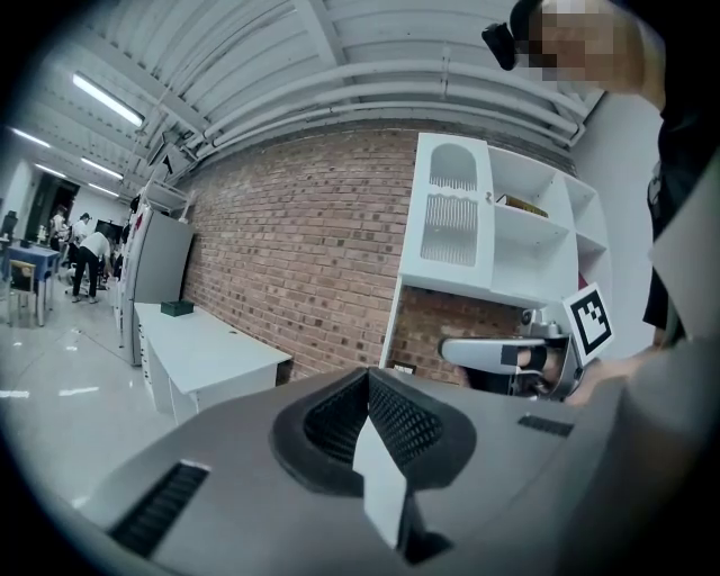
Q1. I'd like to know how much farther the point at 234,200 is than the point at 291,192 from where the camera is. [mm]
A1. 167mm

Q2. I'd like to know how much farther the point at 277,174 is than the point at 494,351 from where the camera is. [mm]
A2. 1032mm

Q3. i need the depth for the point at 387,194
[mm]
A3. 926mm

Q4. Is distance camera to the point at 367,218 smaller than 2000mm? Write 1 for yes and 0 for no.
A4. 1

